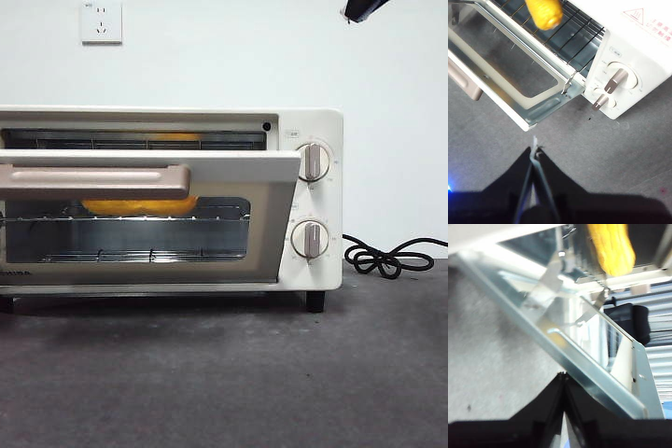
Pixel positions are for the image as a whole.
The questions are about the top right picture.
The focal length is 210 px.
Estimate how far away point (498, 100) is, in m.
0.214
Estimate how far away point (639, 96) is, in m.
0.227
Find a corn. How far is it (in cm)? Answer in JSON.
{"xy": [543, 12], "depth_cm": 25.2}
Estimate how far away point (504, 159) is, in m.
0.359
